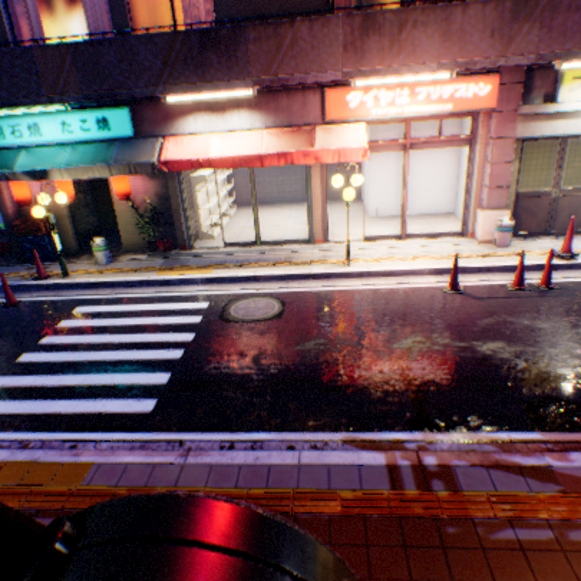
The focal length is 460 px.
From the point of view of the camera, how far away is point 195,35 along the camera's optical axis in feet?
33.3

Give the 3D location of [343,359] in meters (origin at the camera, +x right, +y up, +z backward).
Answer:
(0.89, -1.19, -7.80)

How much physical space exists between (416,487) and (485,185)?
9.30m

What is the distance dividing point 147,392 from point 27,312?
5282 millimetres

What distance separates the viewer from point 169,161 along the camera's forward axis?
11509 mm

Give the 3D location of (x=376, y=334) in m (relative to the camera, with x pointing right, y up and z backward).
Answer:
(1.58, -0.84, -8.53)

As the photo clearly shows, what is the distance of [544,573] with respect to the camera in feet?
12.9

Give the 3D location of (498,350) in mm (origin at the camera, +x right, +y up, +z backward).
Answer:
(3469, -1025, -7774)

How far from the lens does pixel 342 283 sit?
1100cm

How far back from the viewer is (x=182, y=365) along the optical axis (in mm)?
7927

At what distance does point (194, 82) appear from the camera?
10514 mm

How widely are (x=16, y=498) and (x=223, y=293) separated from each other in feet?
21.4

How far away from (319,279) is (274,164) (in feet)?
9.96

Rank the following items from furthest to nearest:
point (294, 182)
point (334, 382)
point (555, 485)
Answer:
point (294, 182) > point (334, 382) > point (555, 485)

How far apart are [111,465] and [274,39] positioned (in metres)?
9.05

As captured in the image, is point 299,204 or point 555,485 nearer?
point 555,485

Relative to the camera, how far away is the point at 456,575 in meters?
3.94

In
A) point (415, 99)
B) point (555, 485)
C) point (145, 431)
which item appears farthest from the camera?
point (415, 99)

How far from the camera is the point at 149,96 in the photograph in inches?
425

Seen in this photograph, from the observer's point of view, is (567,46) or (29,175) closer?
(567,46)

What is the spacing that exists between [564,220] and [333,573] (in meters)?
13.9

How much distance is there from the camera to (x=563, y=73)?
10.9m

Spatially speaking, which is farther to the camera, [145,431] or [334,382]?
[334,382]
